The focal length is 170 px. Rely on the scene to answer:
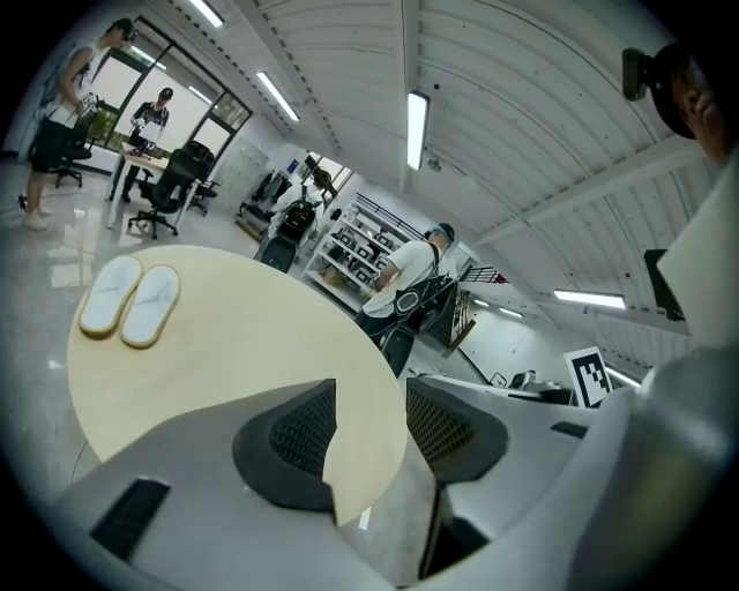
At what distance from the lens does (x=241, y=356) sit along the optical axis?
0.327 metres

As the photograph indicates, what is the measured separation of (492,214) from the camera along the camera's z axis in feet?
7.828

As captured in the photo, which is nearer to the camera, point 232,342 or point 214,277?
point 232,342

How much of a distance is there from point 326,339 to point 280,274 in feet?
1.574

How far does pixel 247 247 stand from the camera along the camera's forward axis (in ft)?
9.513

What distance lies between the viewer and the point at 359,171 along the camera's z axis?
369.9 cm

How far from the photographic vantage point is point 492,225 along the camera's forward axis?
104.50 inches

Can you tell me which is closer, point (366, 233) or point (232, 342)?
point (232, 342)

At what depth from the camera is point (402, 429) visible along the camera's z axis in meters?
0.424

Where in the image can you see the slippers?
[150, 306]

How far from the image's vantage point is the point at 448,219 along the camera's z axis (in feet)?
11.234

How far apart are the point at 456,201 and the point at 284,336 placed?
3.484m

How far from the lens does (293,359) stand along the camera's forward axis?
1.423ft

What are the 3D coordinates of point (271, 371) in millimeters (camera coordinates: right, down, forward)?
(-233, 177, 353)

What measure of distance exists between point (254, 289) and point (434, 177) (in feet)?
10.524

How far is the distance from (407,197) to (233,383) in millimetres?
4211

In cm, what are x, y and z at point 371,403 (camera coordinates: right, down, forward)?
(-0.4, 31.9, 46.3)

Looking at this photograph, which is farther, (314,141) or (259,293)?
(314,141)
